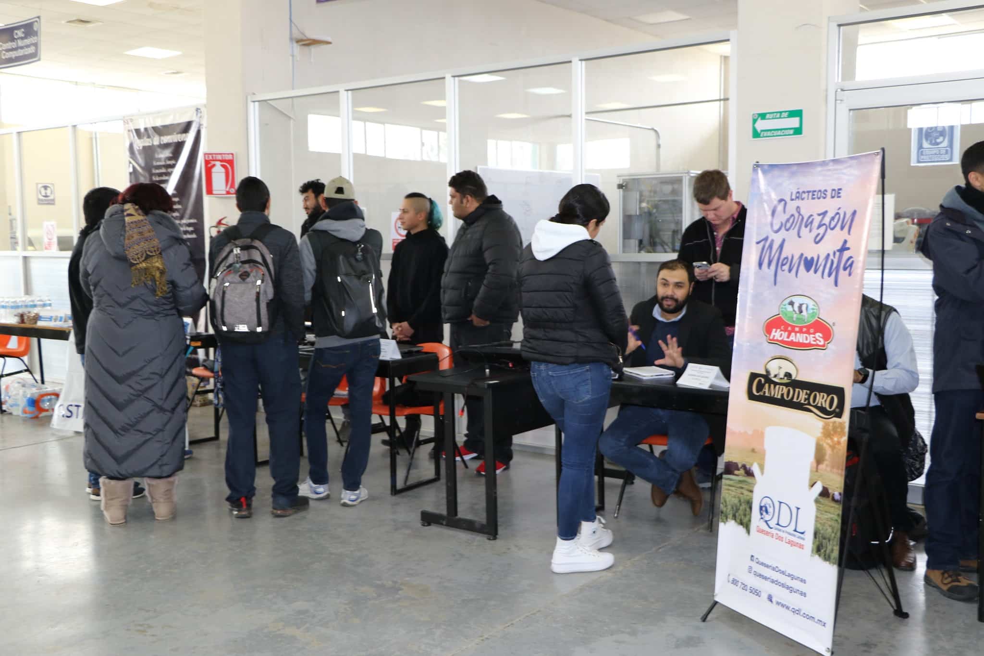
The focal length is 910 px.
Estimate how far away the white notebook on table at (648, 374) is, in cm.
368.2
